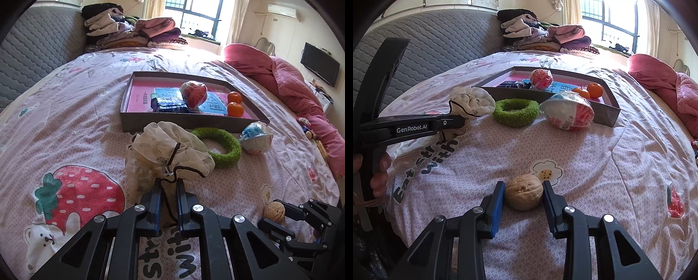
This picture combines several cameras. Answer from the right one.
Please report the distance between the lens and the walnut located at <524, 195>. ~97 millimeters
Can you estimate how wide the walnut located at <524, 195> actually is? ~31 millimeters
